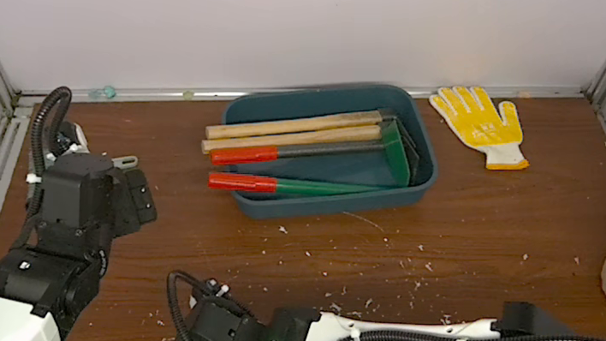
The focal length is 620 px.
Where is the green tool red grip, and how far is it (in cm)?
(397, 164), 105.3 cm
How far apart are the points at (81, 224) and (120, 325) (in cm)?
40.2
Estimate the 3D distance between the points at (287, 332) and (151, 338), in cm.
38.6
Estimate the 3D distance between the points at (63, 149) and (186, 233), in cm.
40.8
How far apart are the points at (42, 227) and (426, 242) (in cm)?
65.2
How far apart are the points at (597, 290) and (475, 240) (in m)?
0.19
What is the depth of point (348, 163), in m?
1.12
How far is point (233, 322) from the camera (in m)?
0.65
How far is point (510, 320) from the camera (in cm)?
49.6
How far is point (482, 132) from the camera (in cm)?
117.2
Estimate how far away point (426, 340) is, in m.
0.52
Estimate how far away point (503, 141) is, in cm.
114.5
